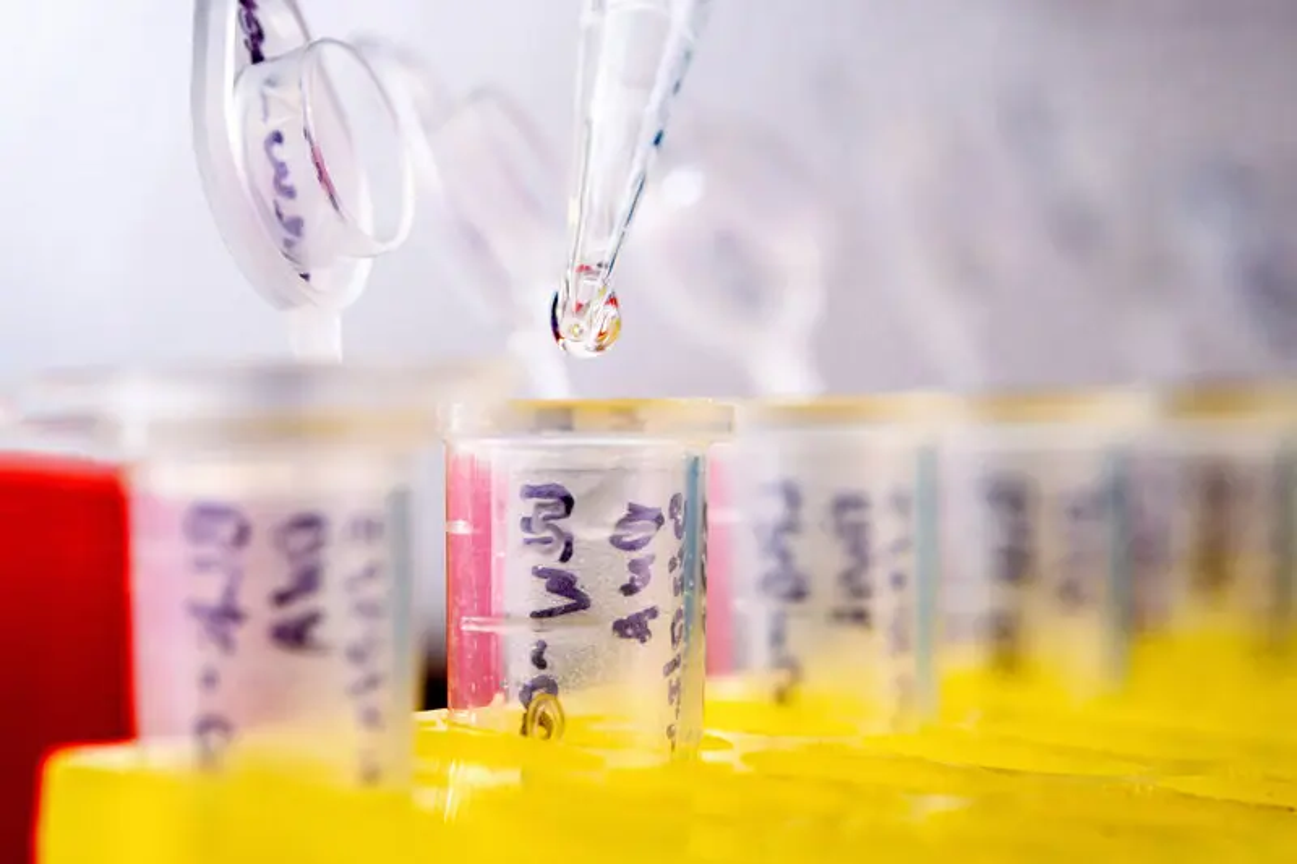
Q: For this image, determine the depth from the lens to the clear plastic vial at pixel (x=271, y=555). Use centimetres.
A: About 7.5 cm.
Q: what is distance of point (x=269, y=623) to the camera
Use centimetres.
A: It's 7.5 cm away.
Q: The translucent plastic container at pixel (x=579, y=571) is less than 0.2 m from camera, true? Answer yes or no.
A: yes
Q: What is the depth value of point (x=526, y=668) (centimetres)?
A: About 8.7 cm.
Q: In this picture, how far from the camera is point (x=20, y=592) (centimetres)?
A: Somewhere near 9.8 cm.
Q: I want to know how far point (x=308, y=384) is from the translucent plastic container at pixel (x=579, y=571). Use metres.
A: I get 0.017 m.
